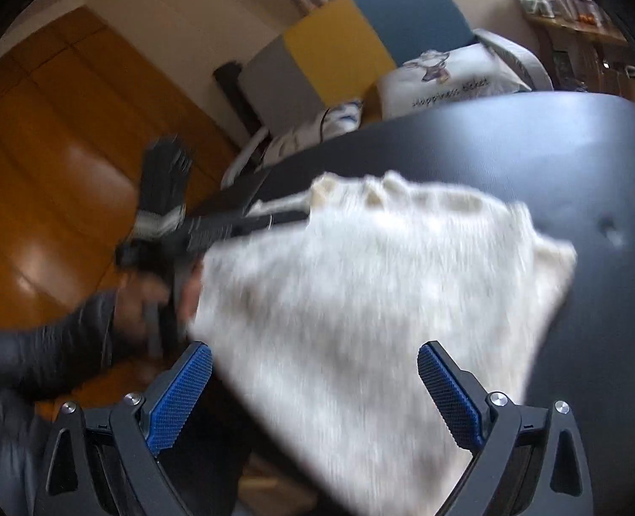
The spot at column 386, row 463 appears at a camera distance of 0.110 meters.
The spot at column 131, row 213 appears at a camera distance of 1.083 meters.
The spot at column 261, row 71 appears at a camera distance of 0.996 meters.
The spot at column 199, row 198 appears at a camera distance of 1.524 meters.
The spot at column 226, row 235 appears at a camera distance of 0.196 meters.
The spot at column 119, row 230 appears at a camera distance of 1.023 meters.
